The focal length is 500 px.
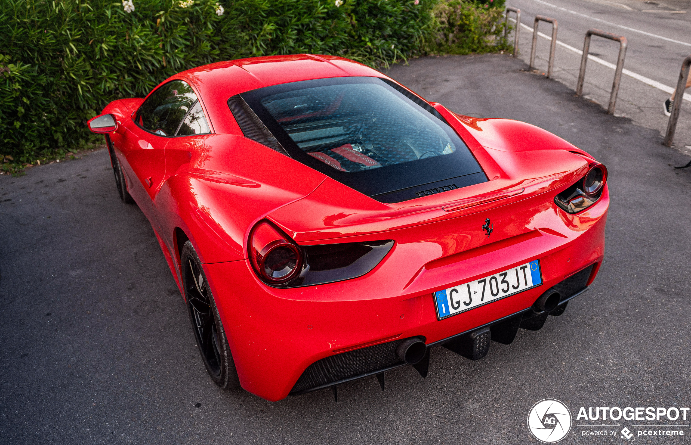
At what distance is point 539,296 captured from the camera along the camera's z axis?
2.15m

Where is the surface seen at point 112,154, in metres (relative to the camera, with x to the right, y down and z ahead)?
(-2.21, -0.64, 4.75)

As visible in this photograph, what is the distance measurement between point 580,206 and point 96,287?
3027 mm

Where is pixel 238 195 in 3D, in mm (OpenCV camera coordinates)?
(-444, -112, 2066)

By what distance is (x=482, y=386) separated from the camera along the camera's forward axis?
235cm

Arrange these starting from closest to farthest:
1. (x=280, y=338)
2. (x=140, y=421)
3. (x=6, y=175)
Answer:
(x=280, y=338), (x=140, y=421), (x=6, y=175)

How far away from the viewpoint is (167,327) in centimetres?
295

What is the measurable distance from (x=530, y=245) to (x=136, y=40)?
20.7 feet

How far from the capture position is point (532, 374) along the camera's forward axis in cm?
240

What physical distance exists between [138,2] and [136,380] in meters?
5.89

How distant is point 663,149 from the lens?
521cm

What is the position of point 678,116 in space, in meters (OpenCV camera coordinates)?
(3.46, -1.10, 5.20)

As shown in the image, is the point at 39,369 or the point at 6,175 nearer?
the point at 39,369

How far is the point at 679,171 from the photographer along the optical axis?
4.67 m

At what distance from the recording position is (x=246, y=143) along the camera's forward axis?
2.41 metres

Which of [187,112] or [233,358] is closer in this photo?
[233,358]

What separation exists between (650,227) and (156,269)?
3.66 m

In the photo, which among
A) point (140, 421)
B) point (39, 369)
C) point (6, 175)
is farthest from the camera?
point (6, 175)

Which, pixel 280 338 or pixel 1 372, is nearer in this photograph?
pixel 280 338

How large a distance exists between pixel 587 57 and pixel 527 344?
27.0 ft

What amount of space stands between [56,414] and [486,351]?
2.00 m

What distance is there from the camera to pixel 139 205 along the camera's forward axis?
12.0 feet

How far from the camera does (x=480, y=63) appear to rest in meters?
10.1
